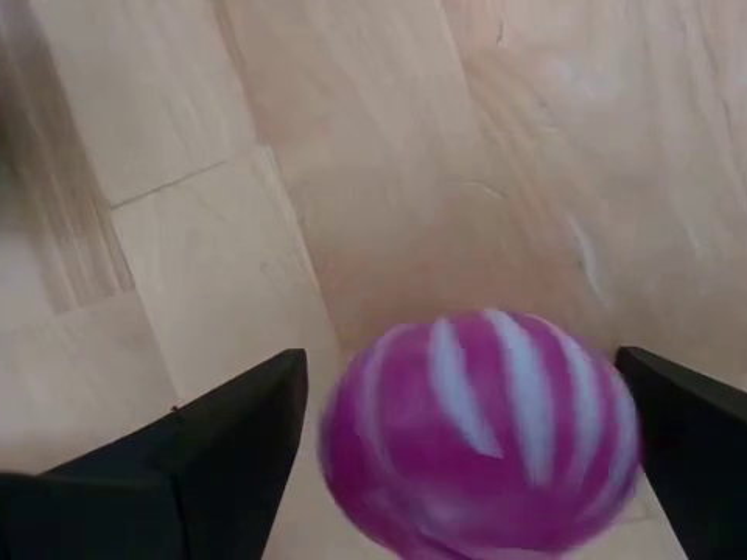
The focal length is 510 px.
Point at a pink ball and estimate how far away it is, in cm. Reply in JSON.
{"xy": [480, 450], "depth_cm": 7.4}
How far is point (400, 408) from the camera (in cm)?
7.8
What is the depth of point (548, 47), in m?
0.104
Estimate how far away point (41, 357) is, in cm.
13.7
